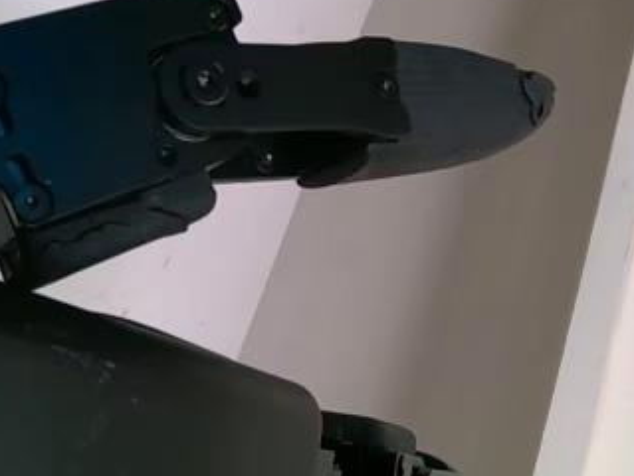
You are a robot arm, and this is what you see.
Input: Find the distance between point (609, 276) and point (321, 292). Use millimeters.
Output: ~247 mm
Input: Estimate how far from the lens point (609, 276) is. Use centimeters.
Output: ~64.1 cm
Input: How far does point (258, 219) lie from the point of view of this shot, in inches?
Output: ~25.6 in
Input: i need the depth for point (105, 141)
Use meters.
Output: ~0.080 m
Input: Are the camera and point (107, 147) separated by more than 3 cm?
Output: yes
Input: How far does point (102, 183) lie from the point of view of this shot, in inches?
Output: ~3.2 in
